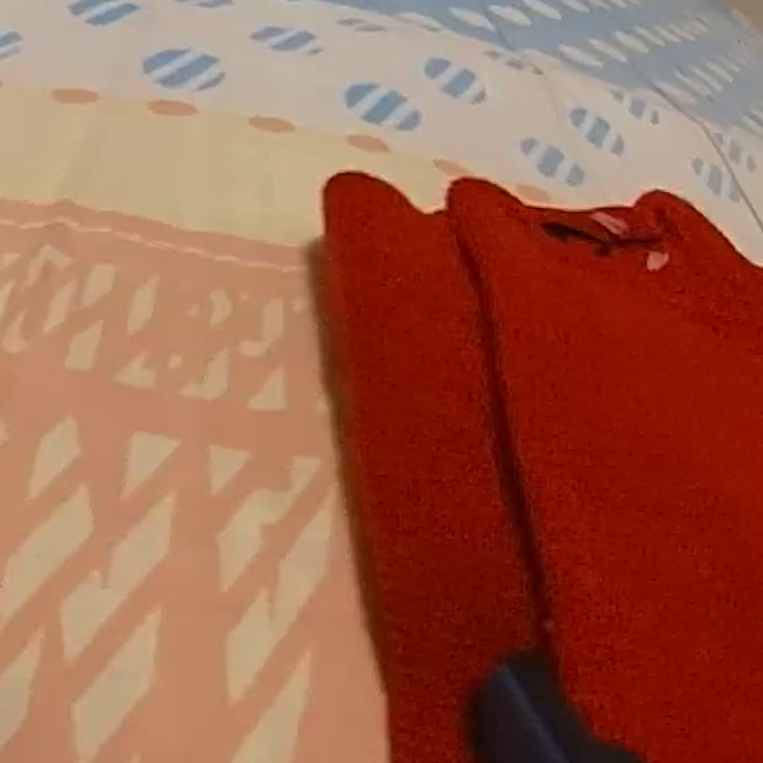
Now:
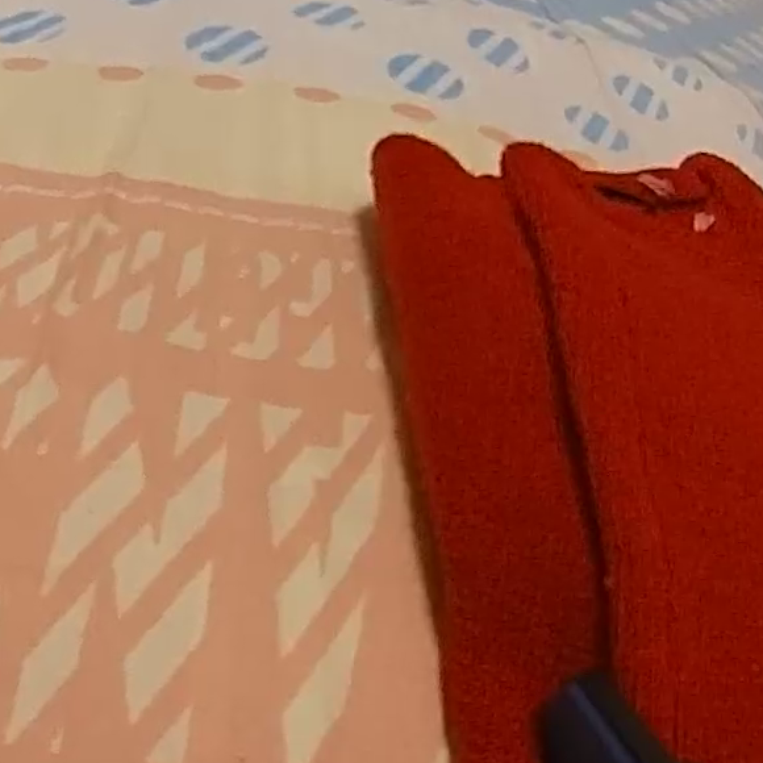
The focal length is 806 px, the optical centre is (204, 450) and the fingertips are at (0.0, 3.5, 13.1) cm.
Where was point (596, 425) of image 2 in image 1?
[539, 470]
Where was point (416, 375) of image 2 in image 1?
[362, 418]
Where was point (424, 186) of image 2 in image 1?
[372, 224]
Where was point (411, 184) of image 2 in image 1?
[359, 223]
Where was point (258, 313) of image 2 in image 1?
[208, 353]
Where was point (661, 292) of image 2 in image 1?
[608, 334]
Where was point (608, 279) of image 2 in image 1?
[554, 321]
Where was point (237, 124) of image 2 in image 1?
[190, 153]
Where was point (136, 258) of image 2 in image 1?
[86, 292]
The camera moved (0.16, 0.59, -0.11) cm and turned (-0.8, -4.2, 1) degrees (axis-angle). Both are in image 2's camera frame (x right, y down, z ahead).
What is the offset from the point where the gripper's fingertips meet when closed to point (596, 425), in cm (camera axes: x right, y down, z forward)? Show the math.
In image 1: (539, 470)
Lens distortion: too large to triangulate
Estimated depth ≈ 12.6 cm
Right of the camera ≈ 6.7 cm
Down from the camera ≈ -0.4 cm
Offset = (right, down, depth) - fingertips = (6.7, -0.4, 12.6) - (0.0, 3.5, 13.1) = (6.7, -3.9, -0.5) cm
Between the fingers? no
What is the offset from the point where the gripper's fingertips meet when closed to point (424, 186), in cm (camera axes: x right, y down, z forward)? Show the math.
In image 1: (372, 224)
Lens distortion: too large to triangulate
Estimated depth ≈ 17.1 cm
Right of the camera ≈ 5.0 cm
Down from the camera ≈ -6.0 cm
Offset = (right, down, depth) - fingertips = (5.0, -6.0, 17.1) - (0.0, 3.5, 13.1) = (5.0, -9.5, 4.0) cm
Between the fingers? no
